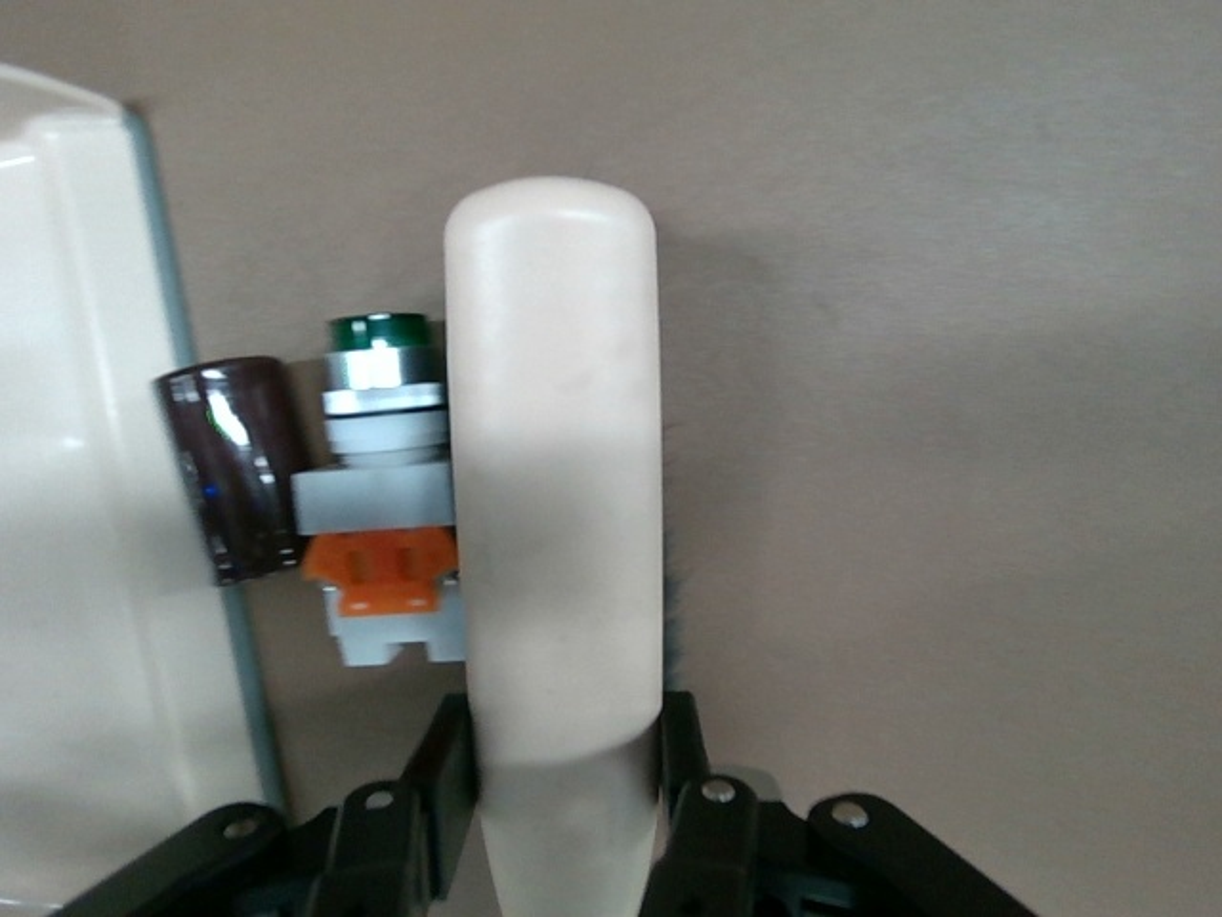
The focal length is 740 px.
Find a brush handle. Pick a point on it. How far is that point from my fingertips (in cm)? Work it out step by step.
Where the fingertips would meet: at (566, 730), depth ≈ 16.4 cm
Brush handle: at (548, 256), depth ≈ 12.5 cm
Forward = object depth - fingertip depth = 12.5 - 16.4 = -3.9 cm
Right of the fingertips ≈ 0.0 cm
Down from the fingertips ≈ -9.4 cm
Straight-line distance = √(forward² + right² + down²) = √((-3.9)² + 0.0² + (-9.4)²) = 10.2 cm
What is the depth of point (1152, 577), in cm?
18.1
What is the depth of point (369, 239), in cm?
18.8
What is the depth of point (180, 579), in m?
0.200
